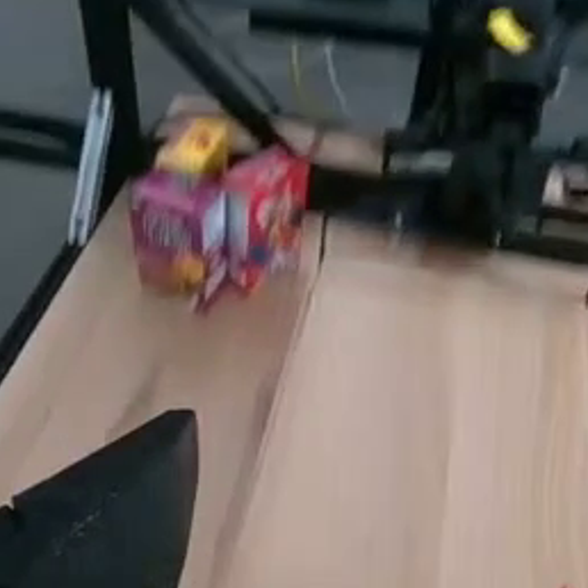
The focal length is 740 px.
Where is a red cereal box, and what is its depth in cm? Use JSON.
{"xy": [178, 210], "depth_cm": 62.7}
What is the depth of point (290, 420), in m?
0.450
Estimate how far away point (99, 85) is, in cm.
75.4
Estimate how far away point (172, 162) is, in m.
0.664
